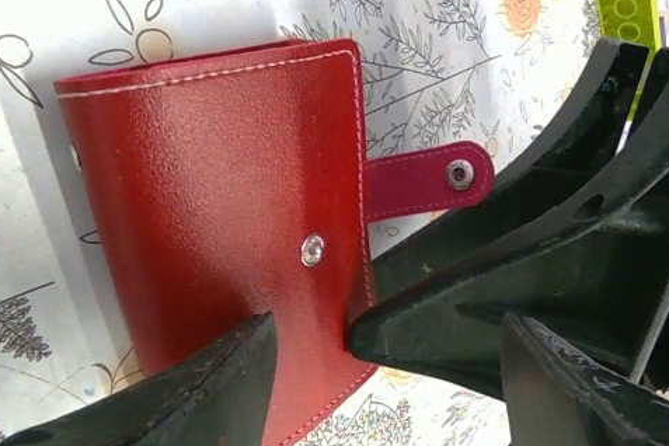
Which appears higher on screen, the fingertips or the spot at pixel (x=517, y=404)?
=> the fingertips
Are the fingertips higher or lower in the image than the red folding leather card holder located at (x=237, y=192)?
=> lower
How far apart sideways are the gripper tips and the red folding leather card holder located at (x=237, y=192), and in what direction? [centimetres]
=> left by 3 cm
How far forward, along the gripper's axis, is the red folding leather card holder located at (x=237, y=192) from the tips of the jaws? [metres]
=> ~0.02 m
